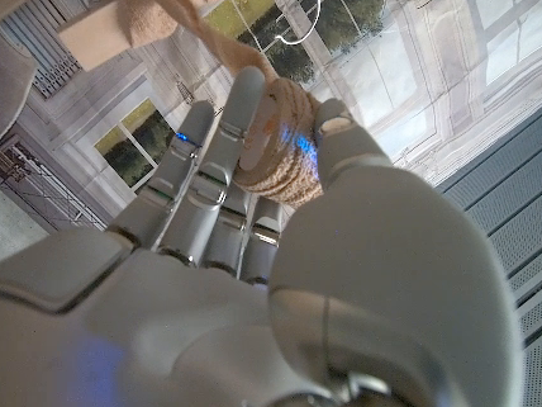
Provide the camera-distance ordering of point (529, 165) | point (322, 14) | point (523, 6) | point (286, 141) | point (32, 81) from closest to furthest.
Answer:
point (286, 141), point (32, 81), point (322, 14), point (523, 6), point (529, 165)

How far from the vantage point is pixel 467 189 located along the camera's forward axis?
1.863 meters

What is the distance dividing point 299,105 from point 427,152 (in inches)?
33.10

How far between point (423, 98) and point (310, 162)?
0.763 meters

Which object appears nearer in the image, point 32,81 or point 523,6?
point 32,81

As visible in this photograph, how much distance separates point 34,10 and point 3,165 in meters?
0.294

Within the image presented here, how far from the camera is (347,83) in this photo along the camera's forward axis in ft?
2.209

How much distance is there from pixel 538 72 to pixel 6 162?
1.332m

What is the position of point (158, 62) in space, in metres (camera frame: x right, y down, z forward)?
(-0.251, -0.290, 0.599)

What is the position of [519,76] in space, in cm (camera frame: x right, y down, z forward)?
(65.2, -31.2, 84.7)

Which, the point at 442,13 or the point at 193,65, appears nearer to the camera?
the point at 193,65

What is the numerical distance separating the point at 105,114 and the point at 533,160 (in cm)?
219.1

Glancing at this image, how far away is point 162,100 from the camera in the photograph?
2.040 feet

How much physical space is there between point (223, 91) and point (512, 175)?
1852mm

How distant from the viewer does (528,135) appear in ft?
6.445

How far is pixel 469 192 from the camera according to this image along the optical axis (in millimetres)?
1844

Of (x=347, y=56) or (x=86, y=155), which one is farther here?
(x=347, y=56)

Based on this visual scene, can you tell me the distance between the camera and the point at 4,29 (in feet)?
1.587

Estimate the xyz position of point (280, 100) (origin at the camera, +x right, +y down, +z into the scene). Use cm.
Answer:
(0.3, -4.1, 12.4)

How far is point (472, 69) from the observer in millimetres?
781

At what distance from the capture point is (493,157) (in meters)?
1.957

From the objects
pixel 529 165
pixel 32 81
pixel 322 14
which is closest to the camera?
pixel 32 81

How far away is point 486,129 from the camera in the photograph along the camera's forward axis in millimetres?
886
